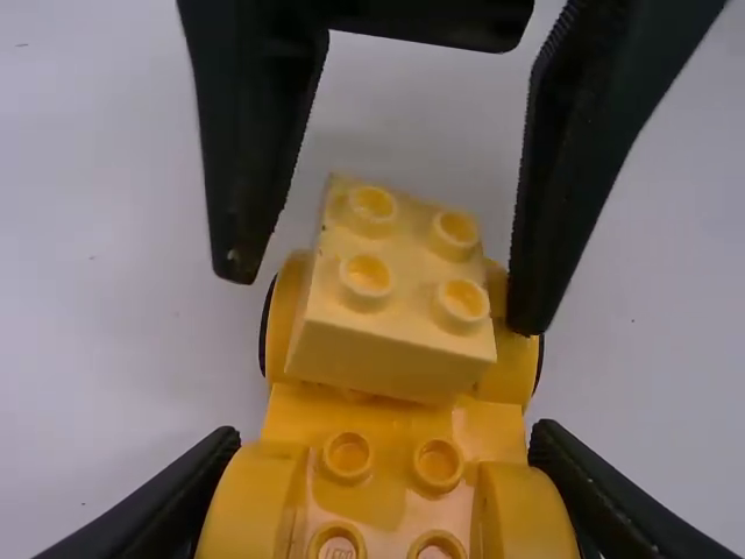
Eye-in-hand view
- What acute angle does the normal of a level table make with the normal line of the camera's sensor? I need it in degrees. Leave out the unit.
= 40
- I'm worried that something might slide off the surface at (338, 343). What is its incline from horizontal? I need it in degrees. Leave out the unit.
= 86
